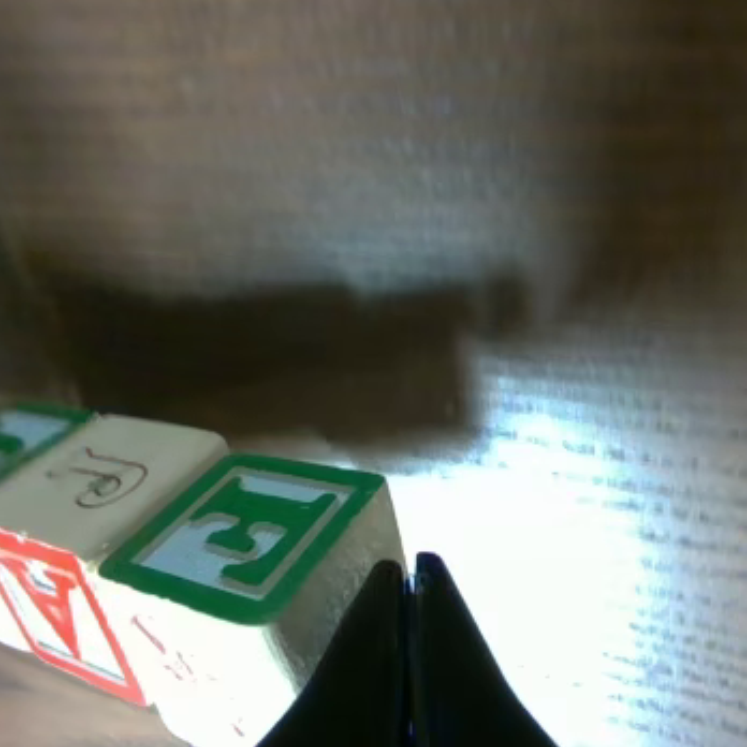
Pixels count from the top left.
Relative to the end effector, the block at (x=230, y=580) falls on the left.
